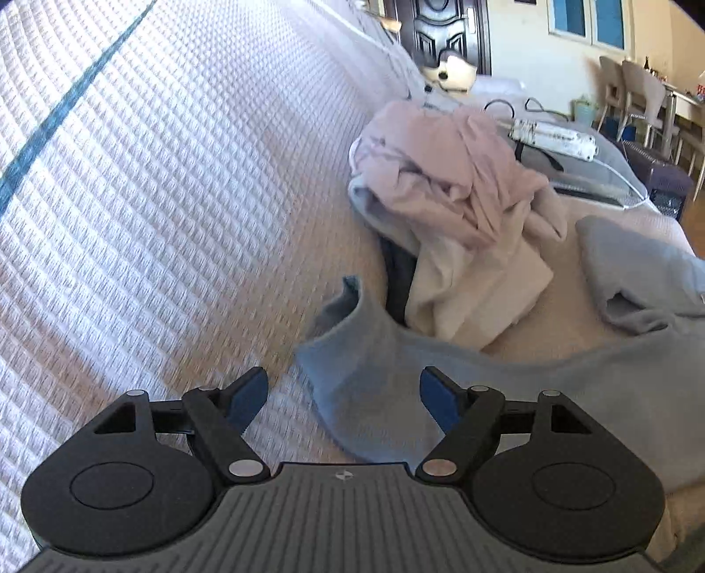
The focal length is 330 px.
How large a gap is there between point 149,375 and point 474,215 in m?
0.25

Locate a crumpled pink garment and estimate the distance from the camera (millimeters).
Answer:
(449, 176), 248 millimeters

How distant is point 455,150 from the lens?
259mm

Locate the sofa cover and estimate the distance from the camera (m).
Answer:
(176,198), 0.143 m

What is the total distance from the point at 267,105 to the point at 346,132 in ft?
0.33

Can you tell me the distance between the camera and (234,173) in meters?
0.17

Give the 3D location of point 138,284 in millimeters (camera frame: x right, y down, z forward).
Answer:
(-90, -5, 123)

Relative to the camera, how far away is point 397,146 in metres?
0.25

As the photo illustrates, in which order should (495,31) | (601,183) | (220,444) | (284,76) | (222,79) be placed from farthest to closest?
1. (495,31)
2. (601,183)
3. (284,76)
4. (222,79)
5. (220,444)

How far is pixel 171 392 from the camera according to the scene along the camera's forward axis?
0.13m

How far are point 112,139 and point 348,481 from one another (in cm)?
16.7

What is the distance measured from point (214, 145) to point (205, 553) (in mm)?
189

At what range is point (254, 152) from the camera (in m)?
0.19

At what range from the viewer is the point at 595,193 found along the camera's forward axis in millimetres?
478

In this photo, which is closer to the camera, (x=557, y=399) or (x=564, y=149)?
(x=557, y=399)

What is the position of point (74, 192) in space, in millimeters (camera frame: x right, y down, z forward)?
(-116, -44, 100)

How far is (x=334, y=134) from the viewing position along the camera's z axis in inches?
10.87

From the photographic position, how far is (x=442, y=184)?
0.816 ft

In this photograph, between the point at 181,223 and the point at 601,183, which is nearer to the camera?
the point at 181,223
